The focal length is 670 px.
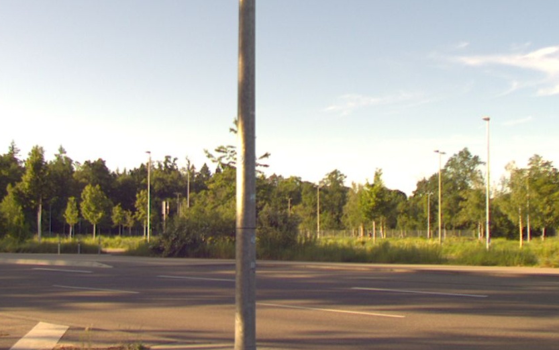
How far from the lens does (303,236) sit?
1188 inches

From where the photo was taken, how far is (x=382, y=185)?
47.8 metres

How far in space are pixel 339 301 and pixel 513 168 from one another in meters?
49.0

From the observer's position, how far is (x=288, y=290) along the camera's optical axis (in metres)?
14.9

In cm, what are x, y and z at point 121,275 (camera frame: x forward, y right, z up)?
(1991, -482, -297)

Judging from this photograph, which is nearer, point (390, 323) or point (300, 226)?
point (390, 323)

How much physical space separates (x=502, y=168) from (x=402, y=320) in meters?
50.2

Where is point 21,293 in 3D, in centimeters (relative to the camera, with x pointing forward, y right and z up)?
(1417, -572, -253)

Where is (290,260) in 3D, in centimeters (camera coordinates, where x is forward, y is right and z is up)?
(2825, 39, -351)

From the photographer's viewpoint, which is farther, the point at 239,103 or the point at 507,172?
the point at 507,172

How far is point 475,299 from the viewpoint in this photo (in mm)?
13093

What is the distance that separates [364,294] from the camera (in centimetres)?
1397

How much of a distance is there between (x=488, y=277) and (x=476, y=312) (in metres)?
8.27

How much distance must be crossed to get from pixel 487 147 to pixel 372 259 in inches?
816

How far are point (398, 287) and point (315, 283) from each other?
2238 mm

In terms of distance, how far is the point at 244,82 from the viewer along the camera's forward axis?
20.7ft

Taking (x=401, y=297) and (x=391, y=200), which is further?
(x=391, y=200)

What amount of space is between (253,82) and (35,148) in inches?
1395

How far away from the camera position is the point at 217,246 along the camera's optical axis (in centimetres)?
2980

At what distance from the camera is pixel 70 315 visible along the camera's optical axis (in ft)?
35.5

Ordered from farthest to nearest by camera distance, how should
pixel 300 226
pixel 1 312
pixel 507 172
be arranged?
pixel 507 172, pixel 300 226, pixel 1 312

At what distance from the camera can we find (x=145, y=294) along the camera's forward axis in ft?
46.0

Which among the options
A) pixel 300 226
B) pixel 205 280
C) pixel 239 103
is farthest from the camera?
pixel 300 226
